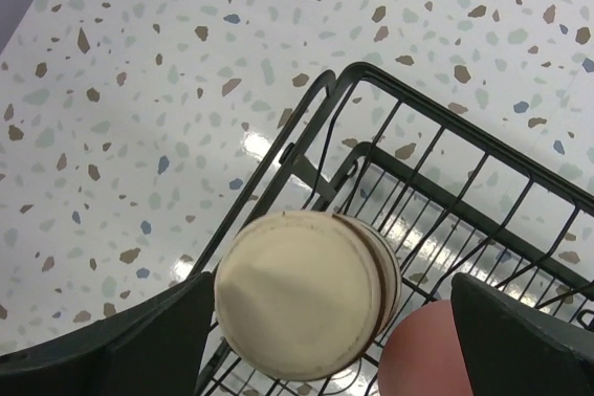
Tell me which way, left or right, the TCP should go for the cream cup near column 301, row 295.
left

